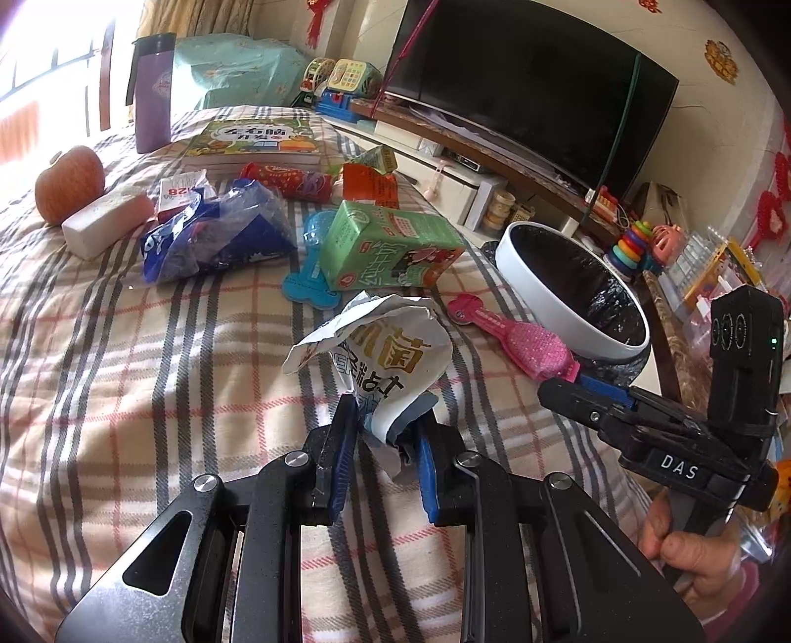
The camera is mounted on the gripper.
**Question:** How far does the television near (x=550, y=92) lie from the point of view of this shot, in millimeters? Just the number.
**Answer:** 797

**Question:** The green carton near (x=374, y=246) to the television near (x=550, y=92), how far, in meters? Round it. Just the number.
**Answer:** 1.27

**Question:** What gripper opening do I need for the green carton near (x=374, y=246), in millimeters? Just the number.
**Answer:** 50

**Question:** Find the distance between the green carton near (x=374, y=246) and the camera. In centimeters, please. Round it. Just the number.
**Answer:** 16

